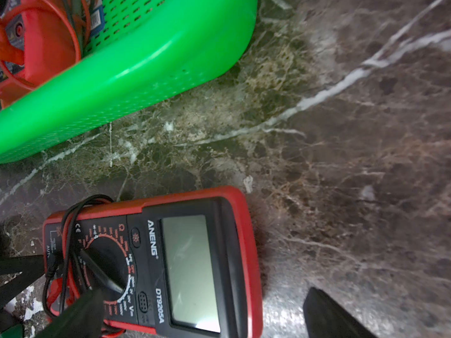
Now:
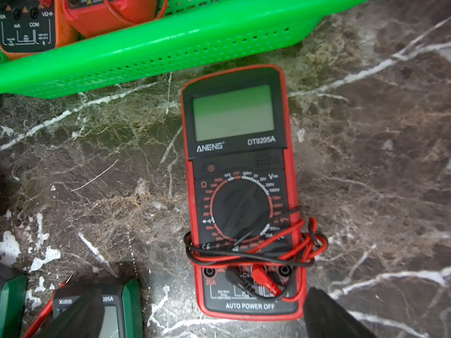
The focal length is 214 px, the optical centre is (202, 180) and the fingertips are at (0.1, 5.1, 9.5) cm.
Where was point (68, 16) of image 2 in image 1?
out of view
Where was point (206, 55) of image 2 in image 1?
[120, 109]
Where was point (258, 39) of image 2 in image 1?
[161, 86]
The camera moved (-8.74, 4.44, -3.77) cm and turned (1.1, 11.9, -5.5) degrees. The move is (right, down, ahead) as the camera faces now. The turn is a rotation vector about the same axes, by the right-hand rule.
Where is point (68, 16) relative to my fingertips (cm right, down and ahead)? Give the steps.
Same point in image 1: out of view, so can't triangulate
Depth ≈ 17.6 cm
Right of the camera ≈ -11.1 cm
Down from the camera ≈ -12.6 cm
Offset = (right, down, depth) - fingertips = (-11.1, -12.6, 17.6) - (0.1, 5.1, 9.5) = (-11.2, -17.7, 8.1) cm
If I closed now, would that point be between the fingertips? no
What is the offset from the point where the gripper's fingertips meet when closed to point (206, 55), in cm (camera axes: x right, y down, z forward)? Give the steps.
Same point in image 1: (120, 109)
Lens distortion: small
Without the rotation = (120, 109) rotated by (-1.1, -11.9, 5.5) degrees = (73, 96)
Parallax in x = 73 - 206 = -133 px
Pixels from centre = 73 - 202 = -129 px
Depth = (focal length * move right - pixels from centre * move ahead) / parallax = (214 * (-8.74) - (-129) * (-3.77)) / (-133) = (-1870.36 - 486.33) / (-133) = -2356.69 / (-133) = 17.7 cm
Right of the camera ≈ 0.3 cm
Down from the camera ≈ -9.7 cm
Offset = (right, down, depth) - fingertips = (0.3, -9.7, 17.7) - (0.1, 5.1, 9.5) = (0.2, -14.8, 8.2) cm
If I closed now, would that point be between the fingertips? no
